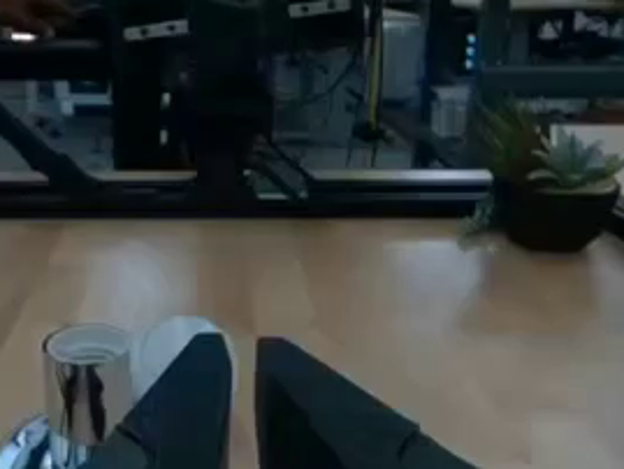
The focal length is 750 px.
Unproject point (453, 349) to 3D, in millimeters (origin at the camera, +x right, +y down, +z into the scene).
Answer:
(89, 75, 517)

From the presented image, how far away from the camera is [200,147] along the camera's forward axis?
2.400ft

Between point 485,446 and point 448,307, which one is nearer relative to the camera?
point 485,446

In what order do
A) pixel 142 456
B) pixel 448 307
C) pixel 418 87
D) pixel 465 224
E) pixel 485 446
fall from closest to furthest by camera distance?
pixel 142 456 < pixel 485 446 < pixel 448 307 < pixel 465 224 < pixel 418 87

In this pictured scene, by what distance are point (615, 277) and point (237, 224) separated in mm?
322

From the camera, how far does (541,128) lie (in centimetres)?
69.0

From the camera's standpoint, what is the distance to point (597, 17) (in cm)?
294.8

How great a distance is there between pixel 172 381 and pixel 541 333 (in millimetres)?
494

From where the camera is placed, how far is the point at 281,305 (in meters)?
0.56

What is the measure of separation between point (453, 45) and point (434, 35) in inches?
3.44

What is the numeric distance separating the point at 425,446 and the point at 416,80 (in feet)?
10.32

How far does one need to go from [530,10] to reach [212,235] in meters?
2.26

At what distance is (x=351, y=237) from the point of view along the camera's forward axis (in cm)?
71.2

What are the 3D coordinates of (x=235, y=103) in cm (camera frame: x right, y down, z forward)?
(-7.5, -12.4, 71.6)

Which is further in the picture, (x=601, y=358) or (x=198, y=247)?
(x=198, y=247)

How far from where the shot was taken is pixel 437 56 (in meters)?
3.03

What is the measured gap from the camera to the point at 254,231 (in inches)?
28.35

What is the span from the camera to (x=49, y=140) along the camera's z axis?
734 millimetres

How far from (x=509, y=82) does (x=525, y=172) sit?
213.5cm

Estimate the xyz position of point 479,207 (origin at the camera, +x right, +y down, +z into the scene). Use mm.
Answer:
(152, -25, 753)

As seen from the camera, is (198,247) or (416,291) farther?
(198,247)

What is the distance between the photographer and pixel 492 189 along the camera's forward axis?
2.397ft

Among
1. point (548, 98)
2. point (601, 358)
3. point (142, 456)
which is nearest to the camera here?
point (142, 456)
